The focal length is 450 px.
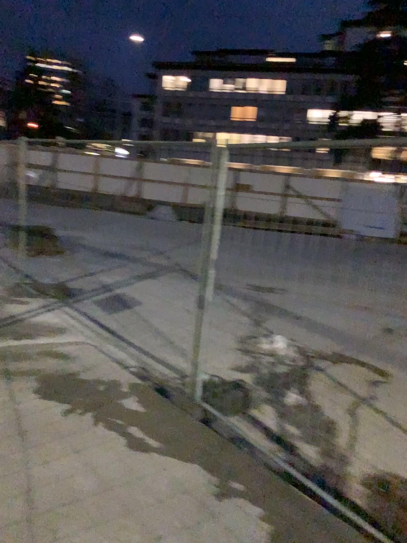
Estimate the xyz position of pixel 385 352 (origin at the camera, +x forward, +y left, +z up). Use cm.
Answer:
(476, -194, -91)

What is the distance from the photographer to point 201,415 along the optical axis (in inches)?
121

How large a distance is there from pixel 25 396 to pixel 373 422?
259 cm

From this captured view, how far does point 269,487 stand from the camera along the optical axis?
2371 millimetres

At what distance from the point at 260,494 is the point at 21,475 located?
122 cm

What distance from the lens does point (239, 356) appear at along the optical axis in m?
4.39

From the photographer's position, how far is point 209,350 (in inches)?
176

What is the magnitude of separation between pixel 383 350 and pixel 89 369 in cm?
306

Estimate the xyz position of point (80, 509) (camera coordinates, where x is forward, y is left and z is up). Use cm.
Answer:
(205, 56, -111)

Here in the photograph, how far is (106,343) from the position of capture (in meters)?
4.40

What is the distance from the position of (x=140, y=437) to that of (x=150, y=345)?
1659mm

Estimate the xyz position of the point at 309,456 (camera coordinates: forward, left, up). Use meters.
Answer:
(2.90, -0.69, -1.23)

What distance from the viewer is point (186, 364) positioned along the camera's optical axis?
159 inches

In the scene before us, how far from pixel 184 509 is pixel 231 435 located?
0.84m

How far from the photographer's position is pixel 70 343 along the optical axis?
4.32m

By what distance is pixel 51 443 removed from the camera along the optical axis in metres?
2.59

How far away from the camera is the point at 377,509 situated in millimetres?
2496
